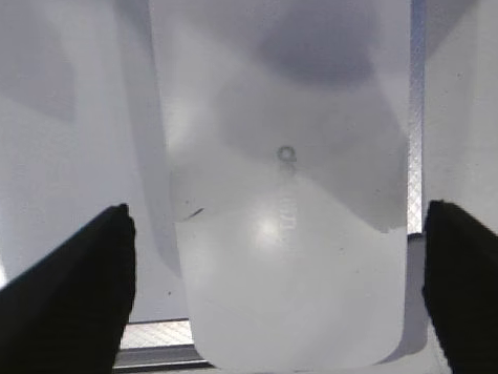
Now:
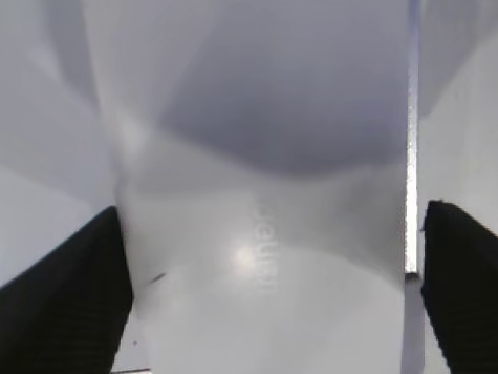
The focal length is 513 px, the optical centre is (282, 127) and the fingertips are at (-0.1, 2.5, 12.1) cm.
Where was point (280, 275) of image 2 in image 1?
[299, 222]
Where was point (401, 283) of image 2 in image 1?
[404, 242]
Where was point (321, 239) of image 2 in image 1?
[334, 189]
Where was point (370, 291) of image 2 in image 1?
[377, 250]
